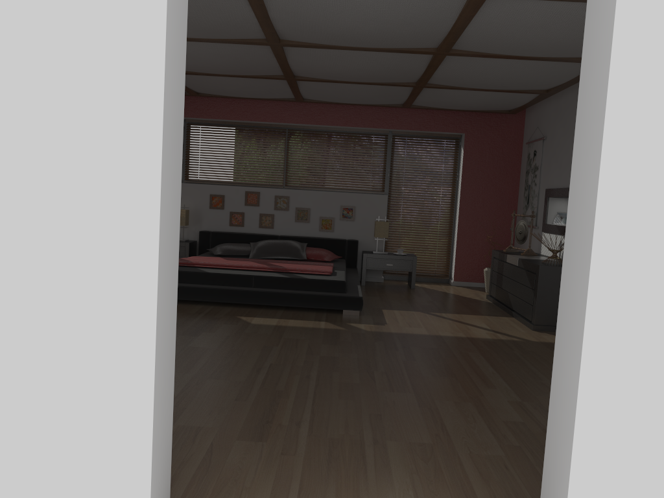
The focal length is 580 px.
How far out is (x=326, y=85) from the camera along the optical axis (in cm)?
641

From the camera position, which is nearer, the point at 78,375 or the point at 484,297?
the point at 78,375

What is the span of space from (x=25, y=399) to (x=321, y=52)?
13.3 ft

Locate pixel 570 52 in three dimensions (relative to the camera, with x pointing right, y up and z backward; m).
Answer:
(1.86, 1.53, -4.50)

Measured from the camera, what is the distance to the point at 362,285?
7513mm

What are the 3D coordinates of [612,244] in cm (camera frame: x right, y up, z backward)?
(77, 1, -158)

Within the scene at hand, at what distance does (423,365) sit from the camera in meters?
3.95

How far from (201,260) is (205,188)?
2039 mm

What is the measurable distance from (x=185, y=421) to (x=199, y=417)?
0.07 meters

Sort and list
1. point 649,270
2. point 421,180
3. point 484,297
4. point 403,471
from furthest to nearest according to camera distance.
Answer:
point 421,180, point 484,297, point 403,471, point 649,270

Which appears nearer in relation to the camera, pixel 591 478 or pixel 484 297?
pixel 591 478

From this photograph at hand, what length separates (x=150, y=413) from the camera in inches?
65.0

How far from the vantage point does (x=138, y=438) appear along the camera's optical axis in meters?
1.66

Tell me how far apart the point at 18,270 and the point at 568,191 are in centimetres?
567

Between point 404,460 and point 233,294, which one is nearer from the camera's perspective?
point 404,460

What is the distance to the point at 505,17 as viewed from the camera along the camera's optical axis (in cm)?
378

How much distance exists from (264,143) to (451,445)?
614cm

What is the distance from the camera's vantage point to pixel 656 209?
1574mm

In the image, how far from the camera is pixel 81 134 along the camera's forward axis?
5.21 ft

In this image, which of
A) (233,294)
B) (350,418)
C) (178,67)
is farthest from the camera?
(233,294)

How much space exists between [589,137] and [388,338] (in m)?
3.20

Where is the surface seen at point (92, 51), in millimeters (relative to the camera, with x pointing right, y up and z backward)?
(-654, 539, -1569)

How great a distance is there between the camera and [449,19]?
12.8 ft
